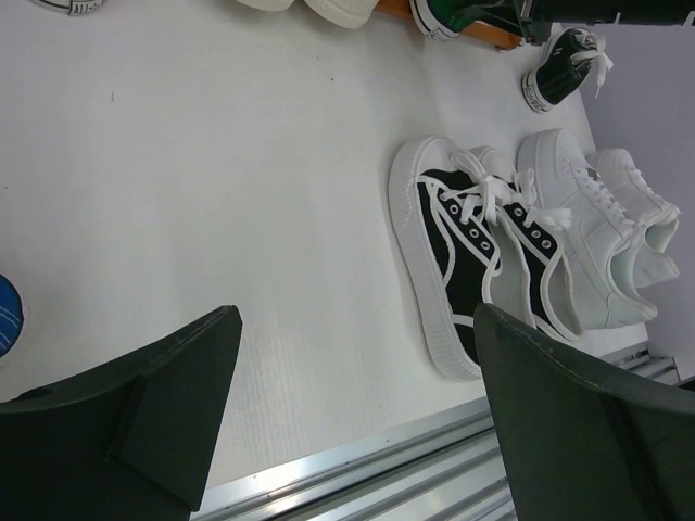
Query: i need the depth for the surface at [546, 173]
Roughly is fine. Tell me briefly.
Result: Looking through the camera, the surface at [546, 173] is about 21 in away.
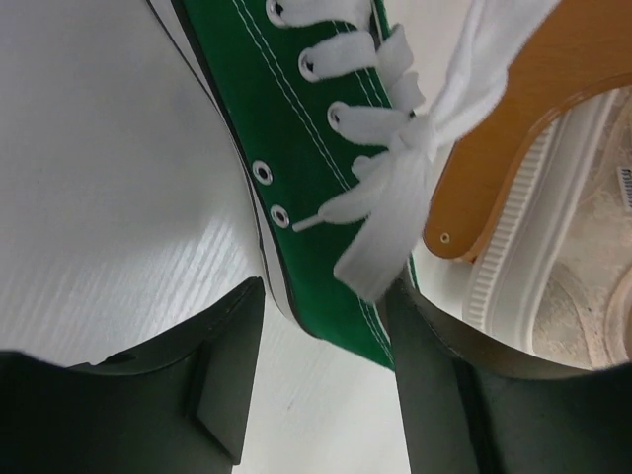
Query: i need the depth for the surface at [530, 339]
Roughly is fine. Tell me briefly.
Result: Looking through the camera, the surface at [530, 339] is about 9 in away.
